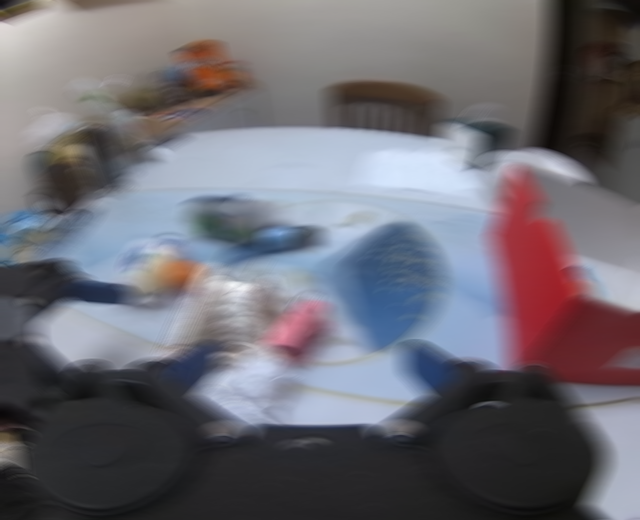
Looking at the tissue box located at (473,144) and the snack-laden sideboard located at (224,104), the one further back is the snack-laden sideboard.
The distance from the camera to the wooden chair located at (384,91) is 103.0 centimeters.
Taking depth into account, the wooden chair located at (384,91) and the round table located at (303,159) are 79.0 centimeters apart.
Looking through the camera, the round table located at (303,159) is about 52.9 centimeters away.
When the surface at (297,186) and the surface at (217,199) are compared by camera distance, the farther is the surface at (297,186).
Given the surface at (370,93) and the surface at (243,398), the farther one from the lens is the surface at (370,93).
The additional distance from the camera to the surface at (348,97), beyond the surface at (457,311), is 83.0 centimeters.
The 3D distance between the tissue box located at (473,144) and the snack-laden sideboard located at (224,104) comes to 92.2 centimeters.
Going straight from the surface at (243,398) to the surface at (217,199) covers 21.7 centimeters.
